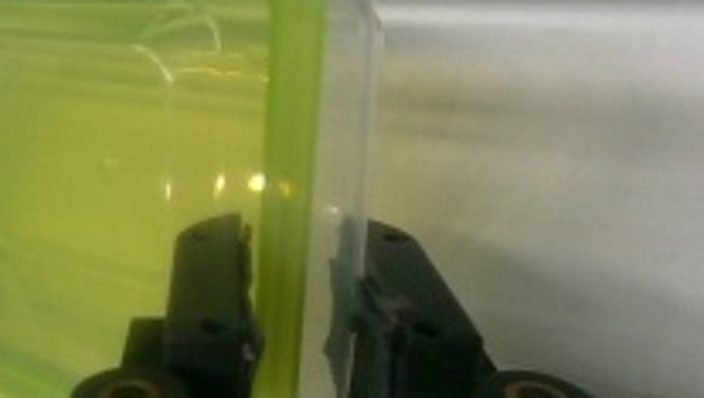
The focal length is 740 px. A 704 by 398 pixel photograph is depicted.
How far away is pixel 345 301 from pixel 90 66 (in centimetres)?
8.2

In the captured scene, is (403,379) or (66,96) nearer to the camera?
(403,379)

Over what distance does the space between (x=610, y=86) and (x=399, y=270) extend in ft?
0.271

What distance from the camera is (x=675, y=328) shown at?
0.131 meters

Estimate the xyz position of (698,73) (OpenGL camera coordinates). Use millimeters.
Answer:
(62, 23, -150)

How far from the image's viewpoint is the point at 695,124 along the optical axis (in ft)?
0.477

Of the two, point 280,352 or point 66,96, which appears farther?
point 66,96

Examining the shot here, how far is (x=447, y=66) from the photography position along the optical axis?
16.9cm

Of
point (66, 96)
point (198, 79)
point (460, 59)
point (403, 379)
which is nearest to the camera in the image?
point (403, 379)

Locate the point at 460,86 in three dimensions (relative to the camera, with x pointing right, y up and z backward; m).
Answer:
(0.022, 0.024, -0.165)

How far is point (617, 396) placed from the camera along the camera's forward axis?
0.131 meters

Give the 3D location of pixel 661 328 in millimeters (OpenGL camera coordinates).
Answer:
(50, -22, -132)

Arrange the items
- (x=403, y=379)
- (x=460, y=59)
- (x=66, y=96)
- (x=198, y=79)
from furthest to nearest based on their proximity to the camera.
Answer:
(x=460, y=59) > (x=66, y=96) > (x=198, y=79) > (x=403, y=379)

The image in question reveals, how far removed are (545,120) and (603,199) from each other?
0.020 meters

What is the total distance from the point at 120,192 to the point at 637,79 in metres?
0.102

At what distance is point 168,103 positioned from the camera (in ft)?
0.430

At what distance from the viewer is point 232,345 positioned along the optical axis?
0.072 meters

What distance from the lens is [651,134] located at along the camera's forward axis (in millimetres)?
147

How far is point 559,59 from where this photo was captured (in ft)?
0.525

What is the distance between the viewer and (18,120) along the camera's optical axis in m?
0.153

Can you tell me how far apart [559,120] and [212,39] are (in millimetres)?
71

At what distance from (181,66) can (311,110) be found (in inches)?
2.12

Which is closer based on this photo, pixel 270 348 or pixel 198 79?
pixel 270 348
